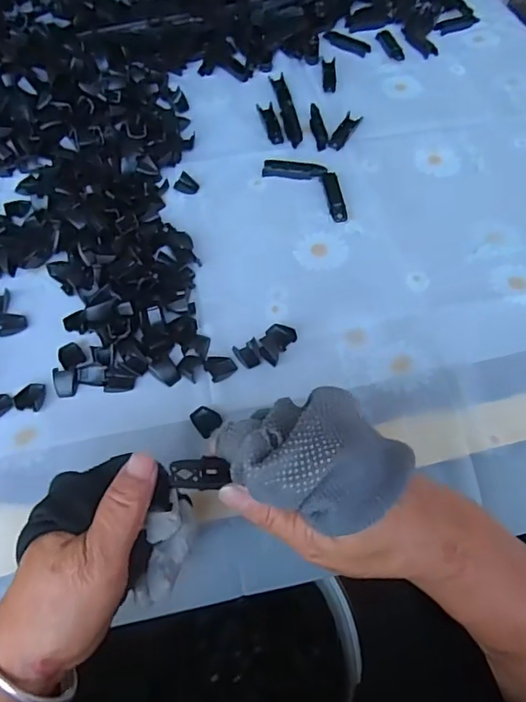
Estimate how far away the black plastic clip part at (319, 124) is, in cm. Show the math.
Endpoints: (310, 105), (325, 149)
Actual span ≈ 5.0 cm
Span in the image = √((325 - 310)² + (149 - 105)²) = 46 px
Focal length ≈ 500 px
Distance from the camera = focal length · actual span / span in the image = 500 · 5.0 / 46 = 54.3 cm
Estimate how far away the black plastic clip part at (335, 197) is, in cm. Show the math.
Endpoints: (327, 172), (341, 223)
Actual span ≈ 5.1 cm
Span in the image = √((341 - 327)² + (223 - 172)²) = 53 px
Distance from the camera = focal length · actual span / span in the image = 500 · 5.1 / 53 = 48.1 cm
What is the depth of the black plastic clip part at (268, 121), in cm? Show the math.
Endpoints: (257, 104), (273, 144)
Actual span ≈ 4.7 cm
Span in the image = √((273 - 257)² + (144 - 104)²) = 43 px
Distance from the camera = focal length · actual span / span in the image = 500 · 4.7 / 43 = 54.7 cm
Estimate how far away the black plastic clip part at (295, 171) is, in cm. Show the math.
Endpoints: (262, 167), (327, 173)
Actual span ≈ 6.7 cm
Span in the image = √((327 - 262)² + (173 - 167)²) = 65 px
Distance from the camera = focal length · actual span / span in the image = 500 · 6.7 / 65 = 51.5 cm
